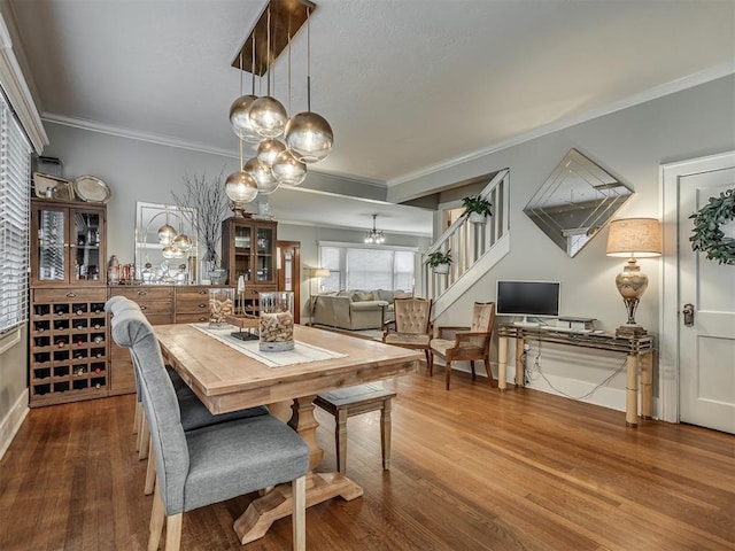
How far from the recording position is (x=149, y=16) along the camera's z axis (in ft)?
7.54

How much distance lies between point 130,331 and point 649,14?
10.4 feet

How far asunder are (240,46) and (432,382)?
3570 mm

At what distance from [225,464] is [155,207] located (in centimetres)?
362

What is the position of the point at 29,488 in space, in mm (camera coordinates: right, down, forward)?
(-1822, 1148, 2064)

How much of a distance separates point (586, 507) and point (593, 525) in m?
0.14

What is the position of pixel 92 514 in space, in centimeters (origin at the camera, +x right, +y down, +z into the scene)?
(-132, 115, 184)

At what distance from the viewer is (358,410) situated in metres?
2.16

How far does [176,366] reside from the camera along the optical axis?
1707 mm

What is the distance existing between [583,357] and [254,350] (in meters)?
3.22

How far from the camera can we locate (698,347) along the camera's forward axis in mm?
3010

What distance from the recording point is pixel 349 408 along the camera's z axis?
83.2 inches

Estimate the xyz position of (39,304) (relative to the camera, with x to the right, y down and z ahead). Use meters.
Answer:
(-2.86, 0.26, 3.34)

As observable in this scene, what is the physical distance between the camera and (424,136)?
4164mm

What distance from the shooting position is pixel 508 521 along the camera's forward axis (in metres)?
1.82

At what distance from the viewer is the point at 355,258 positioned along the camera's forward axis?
35.4 feet

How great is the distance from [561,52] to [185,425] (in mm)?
3241

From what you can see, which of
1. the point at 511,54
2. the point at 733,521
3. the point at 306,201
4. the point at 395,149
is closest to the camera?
the point at 733,521

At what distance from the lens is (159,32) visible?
2.45 m

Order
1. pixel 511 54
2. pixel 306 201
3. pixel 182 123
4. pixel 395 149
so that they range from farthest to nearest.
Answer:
pixel 306 201 > pixel 395 149 > pixel 182 123 > pixel 511 54

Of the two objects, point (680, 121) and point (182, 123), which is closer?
point (680, 121)

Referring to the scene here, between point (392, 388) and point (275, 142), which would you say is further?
point (392, 388)
